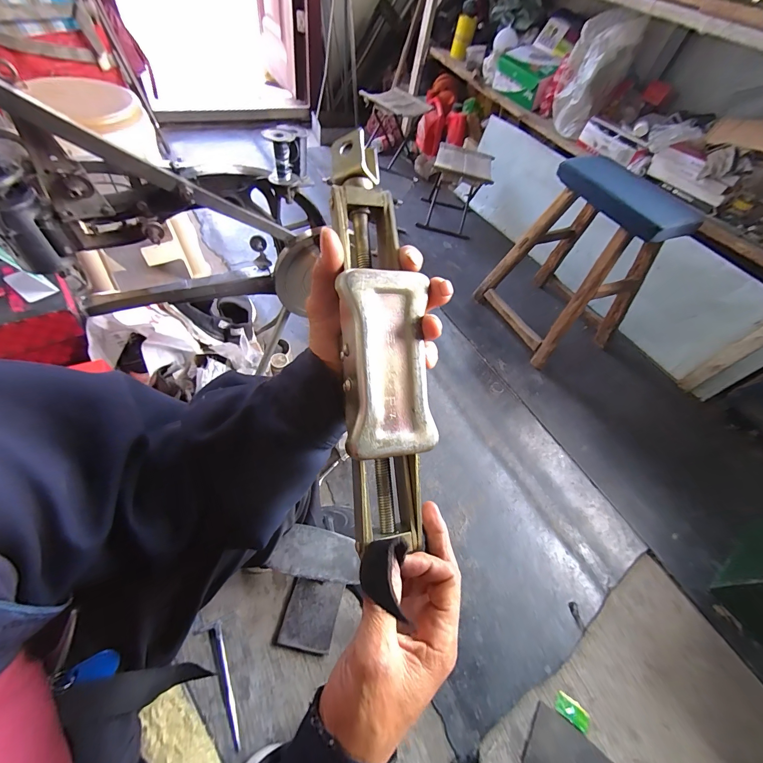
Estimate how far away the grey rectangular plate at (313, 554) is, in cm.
42.5
